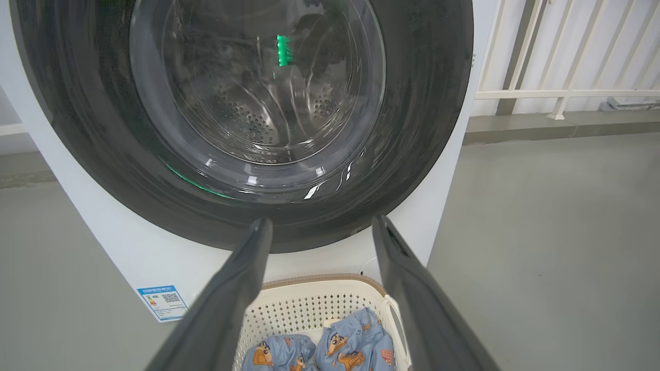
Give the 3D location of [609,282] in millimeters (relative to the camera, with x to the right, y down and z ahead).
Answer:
(664, 239, 566)

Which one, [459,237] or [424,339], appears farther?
[459,237]

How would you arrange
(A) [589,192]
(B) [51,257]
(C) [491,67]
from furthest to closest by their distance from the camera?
(C) [491,67], (A) [589,192], (B) [51,257]

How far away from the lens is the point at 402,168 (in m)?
0.351

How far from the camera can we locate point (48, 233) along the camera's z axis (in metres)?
0.770

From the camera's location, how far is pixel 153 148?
31.0 cm

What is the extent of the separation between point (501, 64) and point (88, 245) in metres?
1.847

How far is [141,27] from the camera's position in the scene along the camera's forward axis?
0.263m

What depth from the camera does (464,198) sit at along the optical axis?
34.60 inches

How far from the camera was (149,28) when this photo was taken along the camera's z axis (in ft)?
0.875

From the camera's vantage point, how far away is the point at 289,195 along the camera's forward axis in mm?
379

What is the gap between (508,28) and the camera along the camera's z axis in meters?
1.164

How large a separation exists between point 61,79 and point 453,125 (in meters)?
0.437

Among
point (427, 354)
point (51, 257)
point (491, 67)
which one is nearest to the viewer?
point (427, 354)

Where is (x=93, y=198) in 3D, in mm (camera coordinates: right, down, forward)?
(-324, 23, 337)

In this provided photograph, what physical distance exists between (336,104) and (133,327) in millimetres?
607

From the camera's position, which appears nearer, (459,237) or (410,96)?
(410,96)

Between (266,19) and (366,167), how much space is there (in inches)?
8.89

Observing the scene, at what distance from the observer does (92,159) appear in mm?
282

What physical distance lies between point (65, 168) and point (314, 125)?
1.092 ft

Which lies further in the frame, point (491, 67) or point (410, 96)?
point (491, 67)

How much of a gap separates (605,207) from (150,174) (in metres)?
1.242

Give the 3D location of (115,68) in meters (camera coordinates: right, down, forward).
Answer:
(-0.233, -0.123, 0.265)
